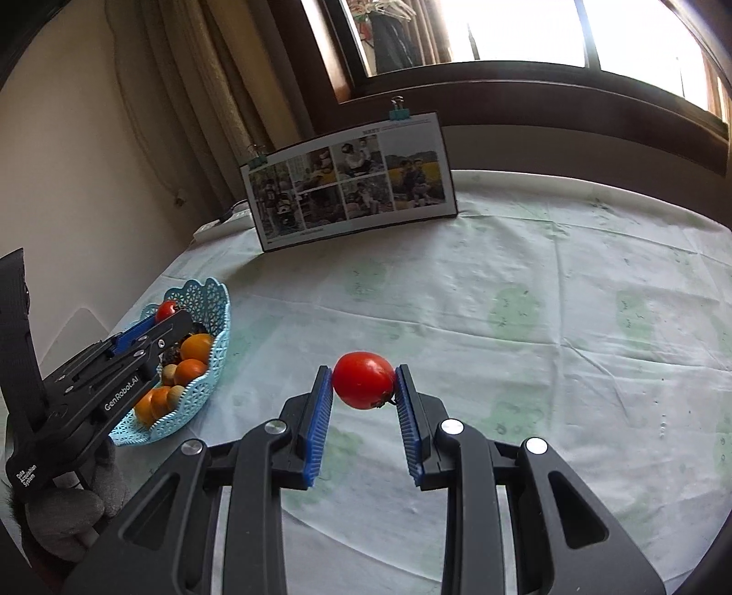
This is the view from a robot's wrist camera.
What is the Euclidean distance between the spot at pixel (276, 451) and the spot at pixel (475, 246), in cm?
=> That's roughly 28.5 centimetres.
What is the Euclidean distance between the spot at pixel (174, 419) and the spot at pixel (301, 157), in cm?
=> That's roughly 34.7 centimetres.
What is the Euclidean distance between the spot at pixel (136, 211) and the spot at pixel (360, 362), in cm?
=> That's roughly 94.2 centimetres.
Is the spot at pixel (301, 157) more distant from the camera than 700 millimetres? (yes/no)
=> no
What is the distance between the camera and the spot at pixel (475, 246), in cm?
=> The depth is 29.0 centimetres.
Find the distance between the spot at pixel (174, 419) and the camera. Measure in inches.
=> Estimated at 6.6 inches.
